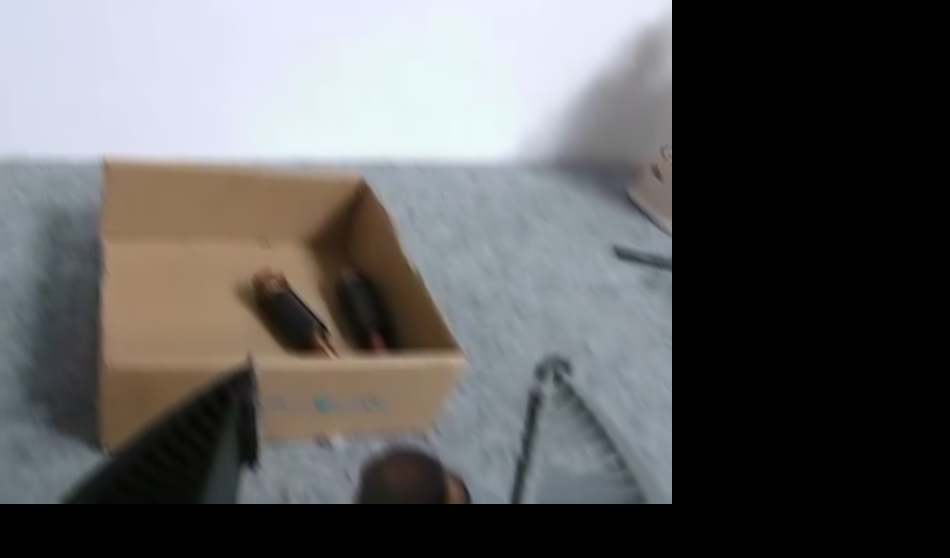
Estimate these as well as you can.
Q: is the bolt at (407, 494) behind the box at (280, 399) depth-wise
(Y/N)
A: N.
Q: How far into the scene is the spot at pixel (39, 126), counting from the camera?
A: 15.8 in.
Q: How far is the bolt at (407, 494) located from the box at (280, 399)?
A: 6.2 in.
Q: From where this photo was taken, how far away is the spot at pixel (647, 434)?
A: 13.2 in.
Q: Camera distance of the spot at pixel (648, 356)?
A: 15.4 in.
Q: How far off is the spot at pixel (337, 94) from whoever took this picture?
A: 18.4 in.
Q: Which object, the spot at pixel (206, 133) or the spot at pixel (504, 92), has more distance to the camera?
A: The spot at pixel (504, 92).
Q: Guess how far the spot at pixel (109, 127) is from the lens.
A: 16.5 in.
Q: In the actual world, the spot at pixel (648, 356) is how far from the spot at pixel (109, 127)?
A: 14.5 in.
